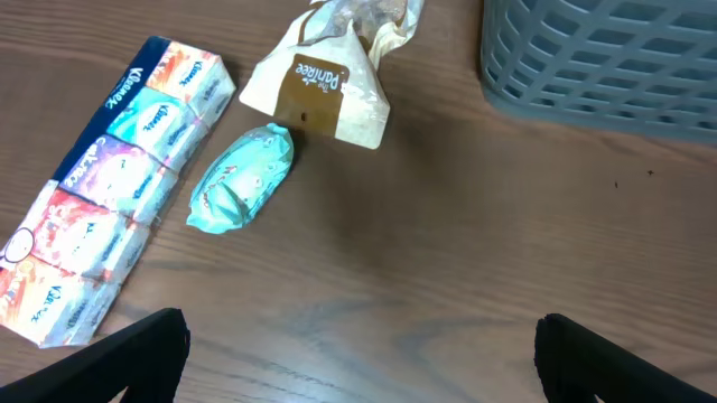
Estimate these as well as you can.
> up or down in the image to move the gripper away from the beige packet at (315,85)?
down
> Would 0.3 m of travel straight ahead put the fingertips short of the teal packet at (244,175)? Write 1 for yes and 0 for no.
0
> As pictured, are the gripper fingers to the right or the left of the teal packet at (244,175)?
right
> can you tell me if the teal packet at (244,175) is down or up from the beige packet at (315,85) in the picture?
down
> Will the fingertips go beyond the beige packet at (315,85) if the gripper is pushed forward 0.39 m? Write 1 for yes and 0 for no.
1
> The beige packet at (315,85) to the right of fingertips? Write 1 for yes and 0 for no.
0
